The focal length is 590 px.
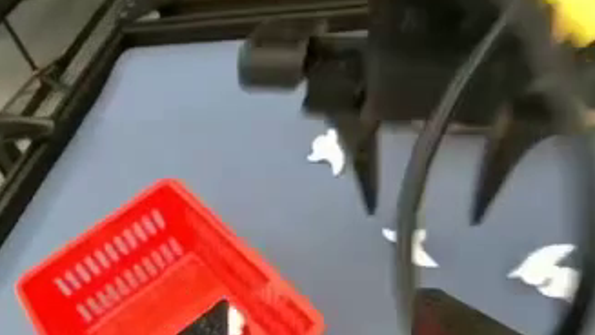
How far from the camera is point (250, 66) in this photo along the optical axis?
276 millimetres

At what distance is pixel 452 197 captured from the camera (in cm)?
38.0

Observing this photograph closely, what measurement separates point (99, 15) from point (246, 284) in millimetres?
2541

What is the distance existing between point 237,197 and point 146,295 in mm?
96

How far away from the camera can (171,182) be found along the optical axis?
0.356 meters

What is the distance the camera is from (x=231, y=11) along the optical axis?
23.42 inches

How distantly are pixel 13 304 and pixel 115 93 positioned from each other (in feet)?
0.756

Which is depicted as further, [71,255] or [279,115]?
[279,115]

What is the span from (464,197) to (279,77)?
0.534 feet

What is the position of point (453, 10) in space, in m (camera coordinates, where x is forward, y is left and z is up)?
(0.236, -0.059, 0.060)

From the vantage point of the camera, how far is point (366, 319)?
1.075 ft

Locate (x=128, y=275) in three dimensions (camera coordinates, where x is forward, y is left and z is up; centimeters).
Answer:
(36.2, 10.7, -6.8)

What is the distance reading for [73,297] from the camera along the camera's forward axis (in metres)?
0.344

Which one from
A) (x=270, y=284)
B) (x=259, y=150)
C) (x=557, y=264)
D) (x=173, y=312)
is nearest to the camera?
(x=270, y=284)

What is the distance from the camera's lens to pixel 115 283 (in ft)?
1.176

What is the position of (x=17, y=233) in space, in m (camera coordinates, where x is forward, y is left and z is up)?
(0.438, 0.217, -0.051)

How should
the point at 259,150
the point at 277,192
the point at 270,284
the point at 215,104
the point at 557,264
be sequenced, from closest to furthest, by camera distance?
1. the point at 270,284
2. the point at 557,264
3. the point at 277,192
4. the point at 259,150
5. the point at 215,104

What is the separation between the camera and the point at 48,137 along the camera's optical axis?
0.491 metres

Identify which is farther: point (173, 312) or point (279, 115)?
point (279, 115)

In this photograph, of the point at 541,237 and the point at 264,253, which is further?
the point at 264,253

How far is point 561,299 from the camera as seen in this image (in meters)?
0.314

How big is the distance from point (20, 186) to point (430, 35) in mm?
357

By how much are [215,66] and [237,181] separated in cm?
15.7
